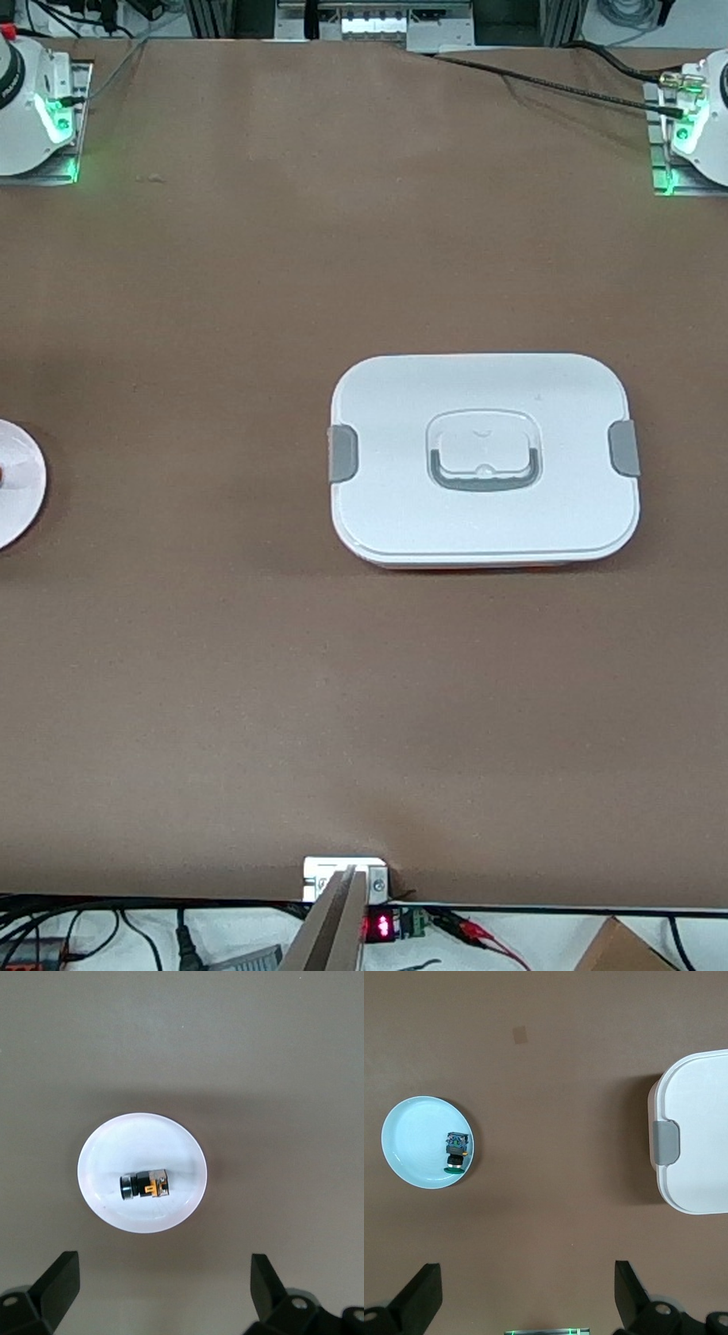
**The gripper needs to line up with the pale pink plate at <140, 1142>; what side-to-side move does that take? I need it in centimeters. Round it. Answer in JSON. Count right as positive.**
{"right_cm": -5}

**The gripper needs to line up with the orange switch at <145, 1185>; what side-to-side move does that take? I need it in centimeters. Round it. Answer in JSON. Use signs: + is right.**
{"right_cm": -4}

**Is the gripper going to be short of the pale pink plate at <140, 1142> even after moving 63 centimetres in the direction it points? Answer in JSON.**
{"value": false}

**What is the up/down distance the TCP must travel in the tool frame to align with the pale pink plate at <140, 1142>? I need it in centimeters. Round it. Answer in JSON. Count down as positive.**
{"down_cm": -5}

